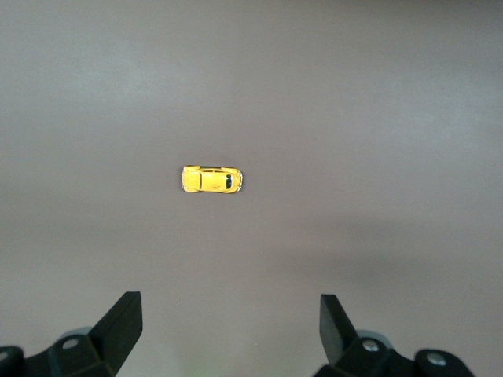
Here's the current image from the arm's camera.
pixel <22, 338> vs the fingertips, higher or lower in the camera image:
Lower.
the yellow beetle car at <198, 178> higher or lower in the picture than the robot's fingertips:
Higher.
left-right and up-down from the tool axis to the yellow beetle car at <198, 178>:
Left by 8.2 cm / up by 3.6 cm.
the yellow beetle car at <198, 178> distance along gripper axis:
38.0 cm.
